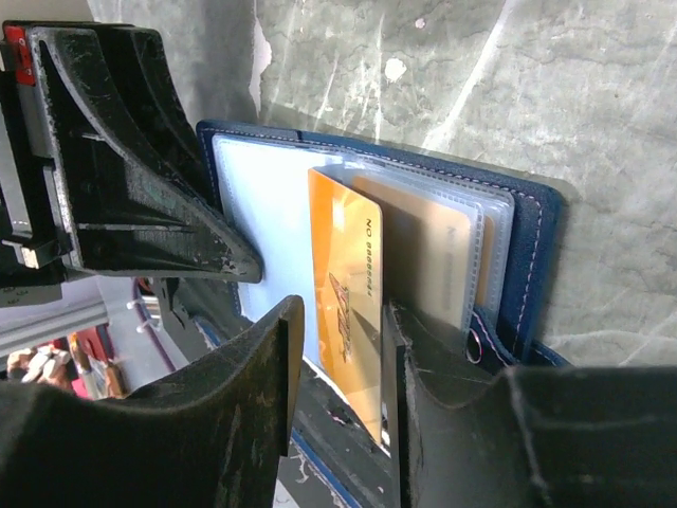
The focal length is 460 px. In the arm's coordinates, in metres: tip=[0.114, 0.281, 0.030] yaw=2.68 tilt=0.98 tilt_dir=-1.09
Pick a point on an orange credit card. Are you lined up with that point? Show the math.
Orange credit card: pixel (347, 230)
Spot straight below the gripper: (361, 302)
Gap right in the picture ≈ -0.005 m
Gap up in the picture ≈ 0.024 m
Picture right, in the arm's axes = (cos(yaw), sin(yaw)) = (cos(2.68), sin(2.68)) = (-0.895, 0.445)
Picture up, in the arm's axes = (-sin(yaw), cos(yaw)) = (-0.445, -0.895)
Move = gap right × picture right + gap up × picture up = -0.005 × (-0.895, 0.445) + 0.024 × (-0.445, -0.895) = (-0.006, -0.024) m
Goal = tip + move = (0.114, 0.281) + (-0.006, -0.024) = (0.108, 0.257) m
Distance to move = √((-0.006)² + (-0.024)²) = 0.025 m
Lined up (within 0.02 m)? 0.025 ≥ 0.02, so no
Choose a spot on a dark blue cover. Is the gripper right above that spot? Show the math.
Dark blue cover: pixel (537, 198)
Spot straight below the gripper: (361, 302)
Gap right in the picture ≈ 0.050 m
Gap up in the picture ≈ 0.043 m
Picture right, in the arm's axes = (cos(yaw), sin(yaw)) = (cos(2.68), sin(2.68)) = (-0.895, 0.445)
Picture up, in the arm's axes = (-sin(yaw), cos(yaw)) = (-0.445, -0.895)
Move = gap right × picture right + gap up × picture up = 0.050 × (-0.895, 0.445) + 0.043 × (-0.445, -0.895) = (-0.064, -0.016) m
Goal = tip + move = (0.114, 0.281) + (-0.064, -0.016) = (0.050, 0.265) m
Distance to move = √((-0.064)² + (-0.016)²) = 0.066 m
Lined up (within 0.02 m)? 0.066 ≥ 0.02, so no
